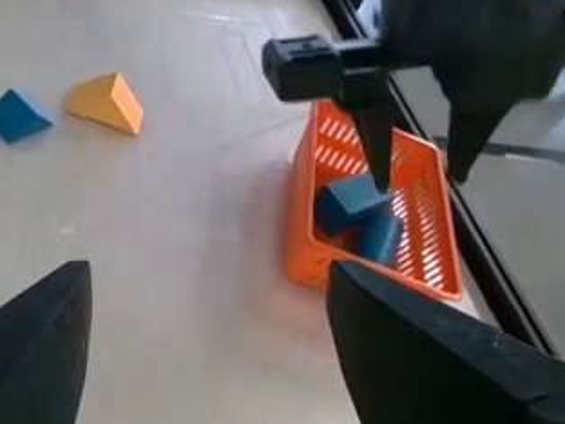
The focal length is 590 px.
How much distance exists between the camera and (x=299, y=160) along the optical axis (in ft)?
1.530

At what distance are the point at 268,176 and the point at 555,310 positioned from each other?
174.3cm

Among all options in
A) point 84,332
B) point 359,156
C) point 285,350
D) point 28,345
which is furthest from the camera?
point 359,156

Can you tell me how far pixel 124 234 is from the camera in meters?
0.376

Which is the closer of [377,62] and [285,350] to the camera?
[377,62]

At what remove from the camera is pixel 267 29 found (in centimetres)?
61.3

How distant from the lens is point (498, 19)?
0.900 feet

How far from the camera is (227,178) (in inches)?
17.81

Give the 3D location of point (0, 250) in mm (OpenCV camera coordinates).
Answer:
(-166, 24, 327)

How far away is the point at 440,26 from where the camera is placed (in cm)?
29.1

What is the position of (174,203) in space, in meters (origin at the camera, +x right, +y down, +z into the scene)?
(-0.077, -0.006, 0.412)

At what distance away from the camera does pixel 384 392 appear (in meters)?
0.092

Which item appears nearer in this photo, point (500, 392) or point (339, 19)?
point (500, 392)

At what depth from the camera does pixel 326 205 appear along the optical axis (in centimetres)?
44.6

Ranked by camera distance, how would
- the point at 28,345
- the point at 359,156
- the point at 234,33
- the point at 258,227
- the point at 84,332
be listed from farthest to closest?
the point at 234,33 > the point at 359,156 > the point at 258,227 > the point at 84,332 > the point at 28,345

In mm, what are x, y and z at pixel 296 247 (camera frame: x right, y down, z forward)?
(7, 23, 405)

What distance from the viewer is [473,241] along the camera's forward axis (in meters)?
0.525

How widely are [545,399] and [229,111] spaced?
0.454 meters

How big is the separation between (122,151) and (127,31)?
0.489 ft

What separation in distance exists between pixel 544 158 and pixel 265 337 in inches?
95.96

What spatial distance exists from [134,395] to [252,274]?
123 mm

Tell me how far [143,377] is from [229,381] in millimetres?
52

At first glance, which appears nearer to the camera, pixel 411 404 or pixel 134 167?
pixel 411 404
